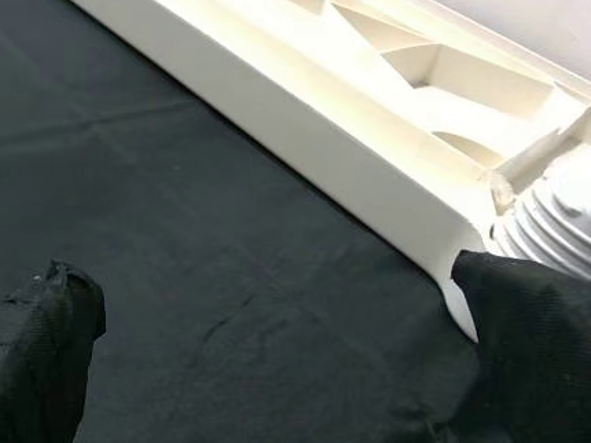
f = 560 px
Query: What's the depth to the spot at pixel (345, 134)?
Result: Roughly 10.9 in.
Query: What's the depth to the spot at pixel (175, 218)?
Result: Roughly 9.4 in.
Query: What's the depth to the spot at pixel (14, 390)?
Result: Roughly 2.5 in.
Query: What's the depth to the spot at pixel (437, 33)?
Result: Roughly 21.9 in.
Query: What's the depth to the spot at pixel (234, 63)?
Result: Roughly 12.2 in.
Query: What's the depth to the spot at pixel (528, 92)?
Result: Roughly 18.8 in.
